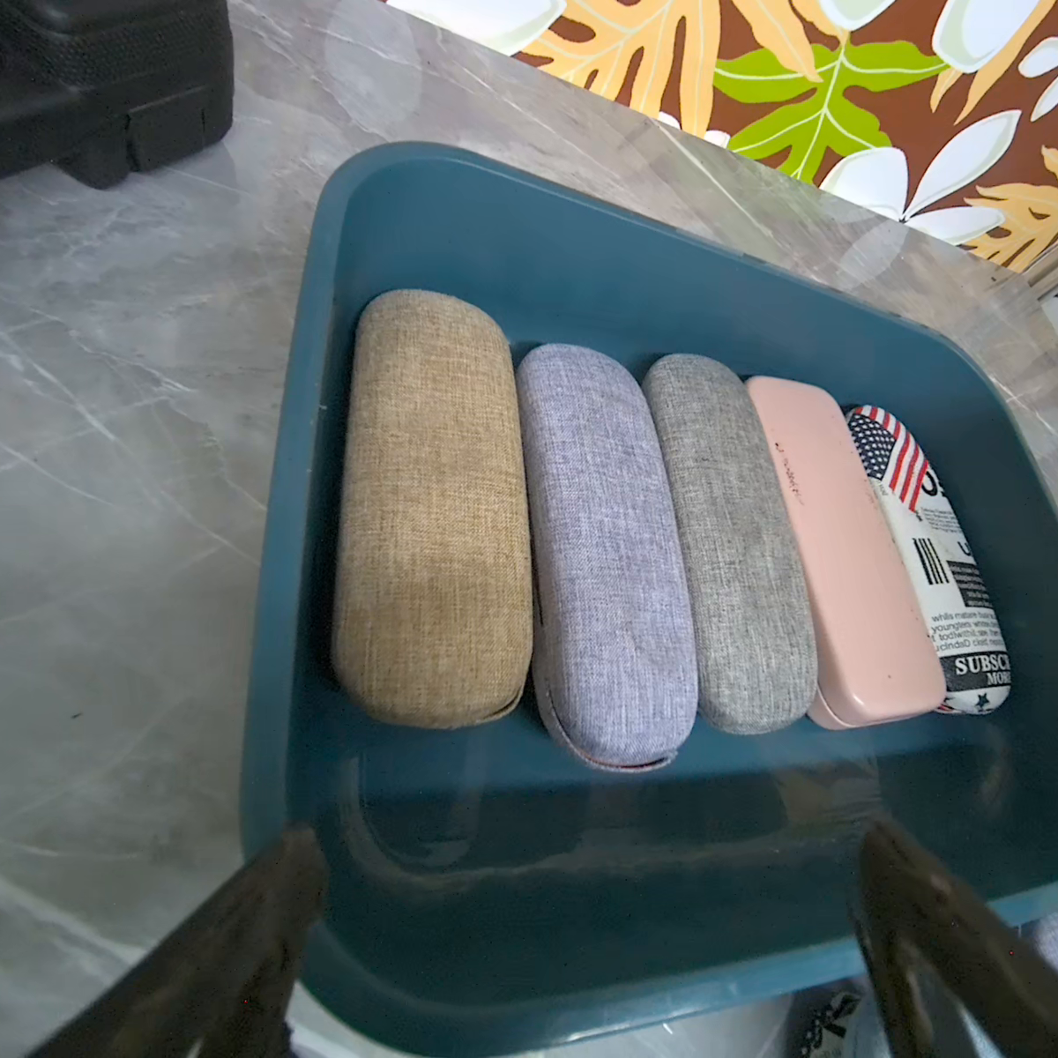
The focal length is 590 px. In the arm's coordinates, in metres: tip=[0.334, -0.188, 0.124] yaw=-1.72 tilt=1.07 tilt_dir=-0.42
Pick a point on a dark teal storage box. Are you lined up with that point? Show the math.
Dark teal storage box: at (559, 901)
Spot straight below the gripper: (434, 879)
Offset right in the image ≈ 0.037 m
Offset up in the image ≈ -0.006 m
Image right, in the arm's axes = (cos(yaw), sin(yaw)) = (cos(-1.72), sin(-1.72)) = (-0.149, -0.989)
Image up, in the arm's axes = (-sin(yaw), cos(yaw)) = (0.989, -0.149)
Move = offset right · image right + offset up · image up = 0.037 · (-0.149, -0.989) + (-0.006) · (0.989, -0.149) = (-0.011, -0.036) m
New position = tip + move = (0.334, -0.188) + (-0.011, -0.036) = (0.323, -0.224) m
Distance to move = √((-0.011)² + (-0.036)²) = 0.038 m
Lined up (within 0.02 m)? 0.038 ≥ 0.02, so no
